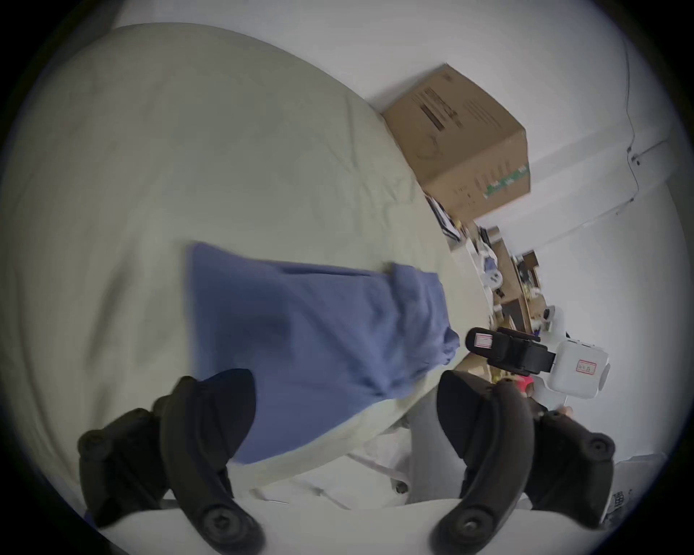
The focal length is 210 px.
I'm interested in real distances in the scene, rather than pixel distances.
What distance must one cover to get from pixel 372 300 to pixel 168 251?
8.57 inches

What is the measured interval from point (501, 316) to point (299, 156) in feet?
5.034

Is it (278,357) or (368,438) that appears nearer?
(278,357)

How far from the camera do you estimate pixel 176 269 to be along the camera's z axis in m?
0.122

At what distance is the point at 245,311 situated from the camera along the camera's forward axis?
5.77 inches

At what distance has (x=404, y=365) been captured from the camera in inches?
9.80

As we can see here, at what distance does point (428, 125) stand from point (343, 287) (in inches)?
35.67

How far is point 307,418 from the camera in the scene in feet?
0.492

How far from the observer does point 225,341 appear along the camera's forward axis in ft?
0.430

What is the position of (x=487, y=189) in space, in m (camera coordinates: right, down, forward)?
(0.639, -0.406, 0.744)

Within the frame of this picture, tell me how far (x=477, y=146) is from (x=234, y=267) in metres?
0.839

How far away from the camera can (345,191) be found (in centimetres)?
31.7

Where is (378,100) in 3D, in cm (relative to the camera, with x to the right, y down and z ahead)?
(16.4, -94.8, 81.5)

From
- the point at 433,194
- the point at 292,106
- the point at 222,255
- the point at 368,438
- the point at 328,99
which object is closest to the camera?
the point at 222,255

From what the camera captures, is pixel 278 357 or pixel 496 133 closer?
pixel 278 357

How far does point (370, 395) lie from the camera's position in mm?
199

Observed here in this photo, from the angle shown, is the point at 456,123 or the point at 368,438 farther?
the point at 456,123

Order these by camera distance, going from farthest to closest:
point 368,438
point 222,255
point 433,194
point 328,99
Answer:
1. point 433,194
2. point 328,99
3. point 368,438
4. point 222,255

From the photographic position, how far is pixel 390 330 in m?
0.251

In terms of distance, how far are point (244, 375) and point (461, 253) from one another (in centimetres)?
74.4

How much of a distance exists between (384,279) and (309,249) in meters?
0.117

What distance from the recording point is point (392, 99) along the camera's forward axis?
32.17 inches

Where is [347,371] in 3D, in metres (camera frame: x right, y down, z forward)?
(0.000, 0.092, 0.190)
